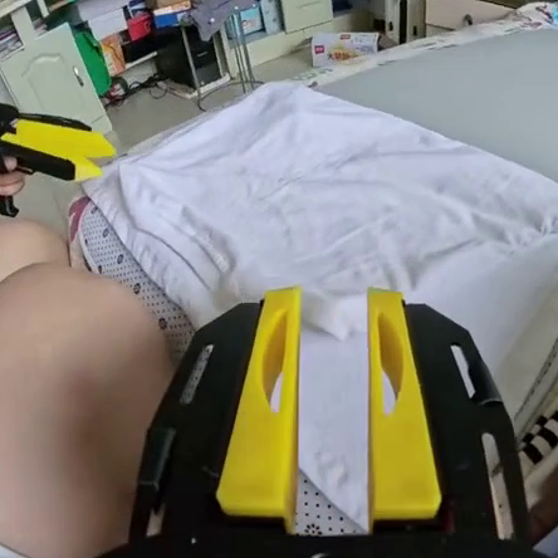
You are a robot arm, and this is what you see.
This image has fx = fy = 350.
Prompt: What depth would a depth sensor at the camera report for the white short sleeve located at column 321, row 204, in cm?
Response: The depth is 42.6 cm.

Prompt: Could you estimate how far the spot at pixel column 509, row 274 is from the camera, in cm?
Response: About 30.9 cm.

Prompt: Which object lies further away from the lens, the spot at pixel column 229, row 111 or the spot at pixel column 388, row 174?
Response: My answer is the spot at pixel column 229, row 111.

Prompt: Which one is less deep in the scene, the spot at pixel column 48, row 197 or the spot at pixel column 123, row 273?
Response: It's the spot at pixel column 123, row 273.

